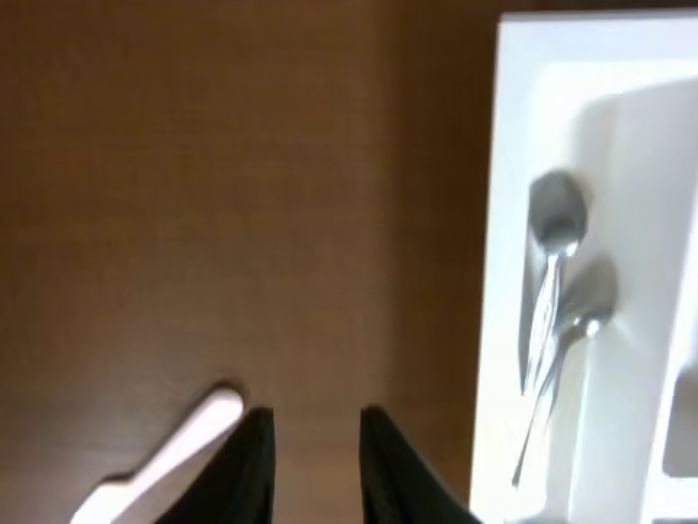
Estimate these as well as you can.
Tool tip moves 3 inches along its heading. Still short of the white plastic utensil handle located at (x=218, y=414) afterwards? Answer: Yes
gripper axis vs the white plastic utensil handle located at (x=218, y=414): inside 2 inches? Answer: No
